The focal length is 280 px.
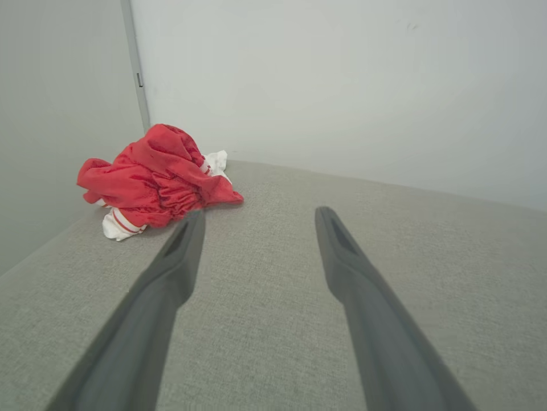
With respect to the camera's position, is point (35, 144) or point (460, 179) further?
point (460, 179)

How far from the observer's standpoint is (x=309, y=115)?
2.187ft

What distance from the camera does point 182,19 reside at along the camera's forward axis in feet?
2.126

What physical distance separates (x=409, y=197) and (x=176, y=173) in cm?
34.3

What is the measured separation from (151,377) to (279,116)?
0.681m

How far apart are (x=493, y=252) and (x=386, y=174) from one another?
38.4cm

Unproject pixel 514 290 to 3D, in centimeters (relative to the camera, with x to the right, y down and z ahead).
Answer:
(23.7, 8.4, 26.6)

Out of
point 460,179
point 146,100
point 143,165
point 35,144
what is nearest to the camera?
point 143,165

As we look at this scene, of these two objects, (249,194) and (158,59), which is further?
(158,59)

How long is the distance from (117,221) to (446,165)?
661 millimetres

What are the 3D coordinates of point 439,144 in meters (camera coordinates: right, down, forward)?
(0.370, -0.136, 0.608)

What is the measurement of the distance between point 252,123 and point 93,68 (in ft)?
1.274

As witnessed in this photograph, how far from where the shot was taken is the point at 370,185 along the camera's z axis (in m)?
0.466

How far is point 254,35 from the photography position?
0.618 meters

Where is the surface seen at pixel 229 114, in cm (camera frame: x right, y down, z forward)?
(-11.7, -24.2, 72.9)

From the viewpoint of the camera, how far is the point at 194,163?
1.114 ft

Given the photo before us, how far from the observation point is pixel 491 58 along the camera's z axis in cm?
50.7

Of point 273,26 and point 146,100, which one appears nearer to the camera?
point 273,26

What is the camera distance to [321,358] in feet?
0.693

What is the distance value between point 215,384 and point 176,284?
0.157m

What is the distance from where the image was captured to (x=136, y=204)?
310 millimetres

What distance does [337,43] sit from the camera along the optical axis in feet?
1.890

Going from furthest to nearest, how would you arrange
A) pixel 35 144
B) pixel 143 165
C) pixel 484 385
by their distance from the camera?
pixel 35 144
pixel 143 165
pixel 484 385
